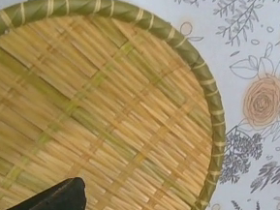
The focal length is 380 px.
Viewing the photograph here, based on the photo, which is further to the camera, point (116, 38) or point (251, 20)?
point (251, 20)

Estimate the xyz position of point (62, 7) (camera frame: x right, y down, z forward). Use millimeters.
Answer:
(-35, -45, 188)

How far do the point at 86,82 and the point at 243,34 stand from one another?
0.381 feet

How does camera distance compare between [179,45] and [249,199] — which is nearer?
[179,45]

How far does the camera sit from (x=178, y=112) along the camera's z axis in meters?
0.236

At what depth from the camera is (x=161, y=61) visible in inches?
8.70

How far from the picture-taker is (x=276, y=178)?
308mm

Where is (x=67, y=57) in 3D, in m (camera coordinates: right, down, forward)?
(-0.036, -0.024, 0.204)

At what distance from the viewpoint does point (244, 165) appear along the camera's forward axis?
289mm

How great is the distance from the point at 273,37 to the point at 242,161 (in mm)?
96

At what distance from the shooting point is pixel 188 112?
0.237 m

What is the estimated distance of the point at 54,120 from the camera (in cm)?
21.3

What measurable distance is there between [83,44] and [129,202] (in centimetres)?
10.2

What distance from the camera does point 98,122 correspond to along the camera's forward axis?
224 millimetres

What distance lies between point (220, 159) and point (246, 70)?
6.9 centimetres

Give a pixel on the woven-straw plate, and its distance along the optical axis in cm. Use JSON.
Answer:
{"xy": [61, 139], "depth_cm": 21.8}

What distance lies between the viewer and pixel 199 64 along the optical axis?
223 mm

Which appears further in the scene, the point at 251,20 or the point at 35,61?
the point at 251,20
